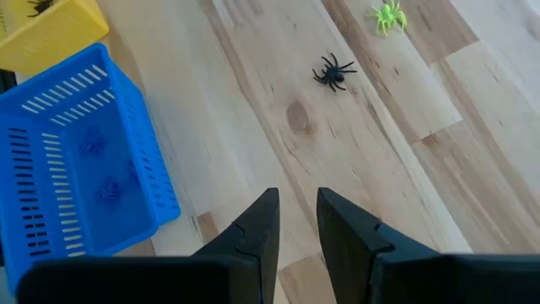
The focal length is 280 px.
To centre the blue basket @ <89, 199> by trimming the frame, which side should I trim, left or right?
right
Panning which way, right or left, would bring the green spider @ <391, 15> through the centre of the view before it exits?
right
